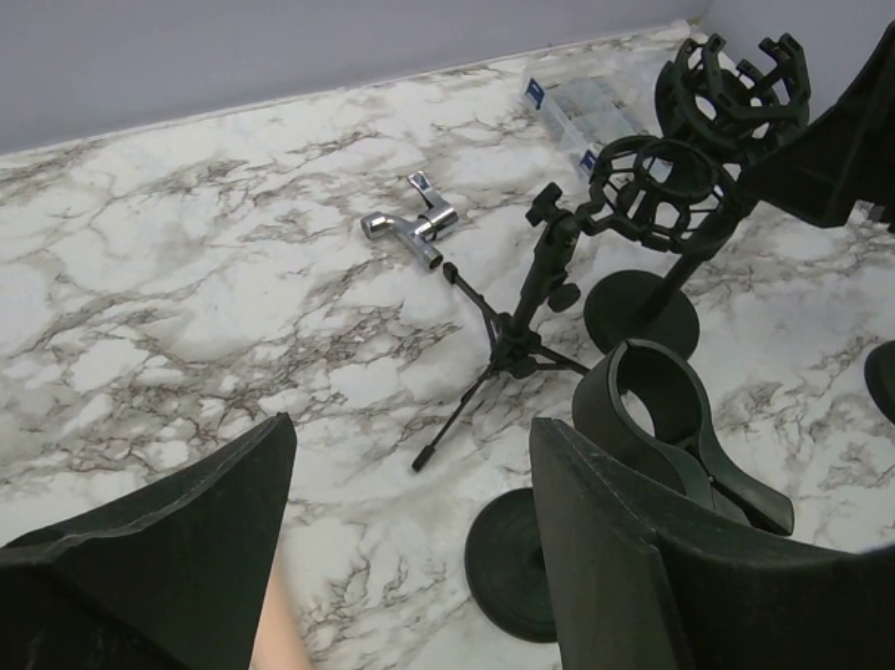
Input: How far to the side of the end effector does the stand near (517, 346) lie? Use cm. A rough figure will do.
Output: 6cm to the right.
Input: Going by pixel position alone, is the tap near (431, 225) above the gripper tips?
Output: Yes.
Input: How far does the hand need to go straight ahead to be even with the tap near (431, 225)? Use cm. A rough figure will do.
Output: 37cm.
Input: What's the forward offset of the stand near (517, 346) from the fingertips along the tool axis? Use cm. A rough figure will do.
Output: 21cm.
